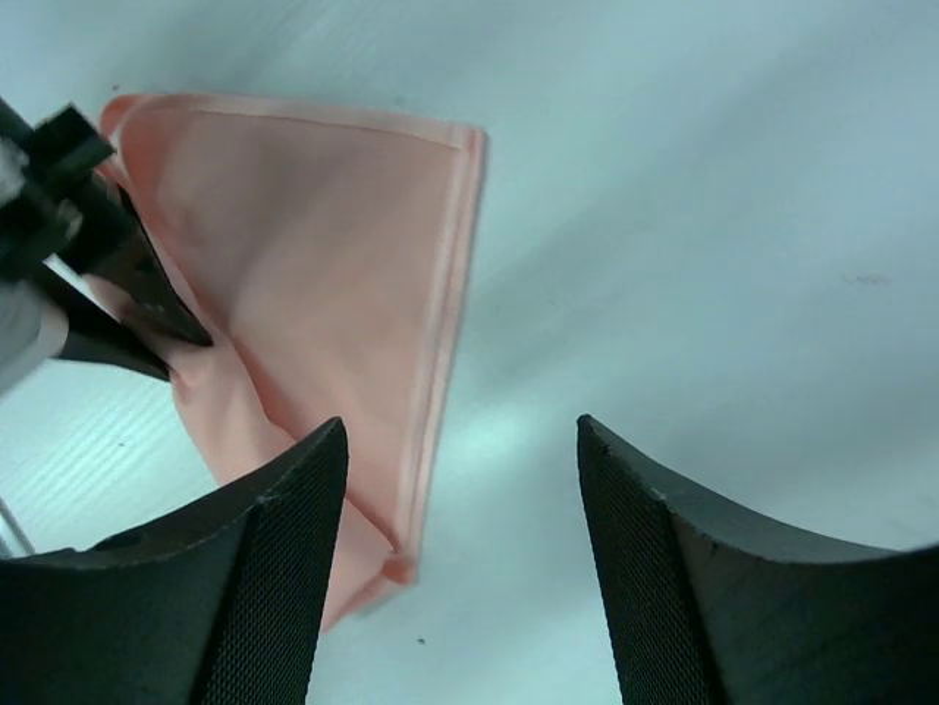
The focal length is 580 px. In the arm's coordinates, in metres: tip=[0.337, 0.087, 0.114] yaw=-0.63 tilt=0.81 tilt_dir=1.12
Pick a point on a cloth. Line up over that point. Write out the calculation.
Cloth: at (311, 226)
Going straight down, the gripper lands at: (503, 384)
Gap right in the picture ≈ -0.088 m
Gap up in the picture ≈ 0.071 m
Picture right, in the arm's axes = (cos(yaw), sin(yaw)) = (cos(-0.63), sin(-0.63)) = (0.808, -0.589)
Picture up, in the arm's axes = (-sin(yaw), cos(yaw)) = (0.589, 0.808)
Move = gap right * picture right + gap up * picture up = -0.088 * (0.808, -0.589) + 0.071 * (0.589, 0.808) = (-0.029, 0.109) m
Goal = tip + move = (0.337, 0.087) + (-0.029, 0.109) = (0.308, 0.196) m
Distance to move = sqrt((-0.029)^2 + 0.109^2) = 0.113 m
Lined up already (within 0.02 m)? 0.113 >= 0.02, so no
